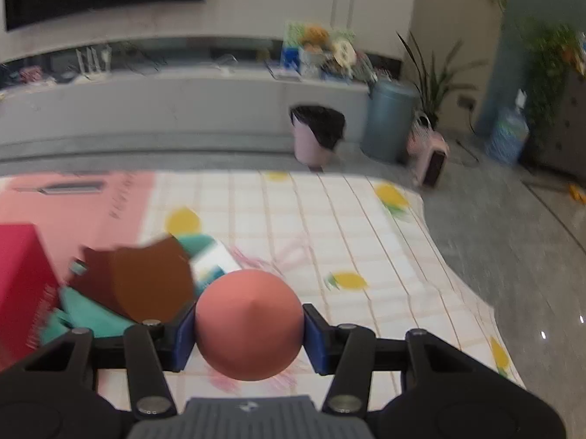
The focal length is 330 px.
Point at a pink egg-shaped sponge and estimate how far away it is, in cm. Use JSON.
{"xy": [249, 317], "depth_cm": 12.4}
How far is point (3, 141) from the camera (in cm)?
147.7
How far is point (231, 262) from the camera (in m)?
0.315
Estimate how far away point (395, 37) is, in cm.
151.1
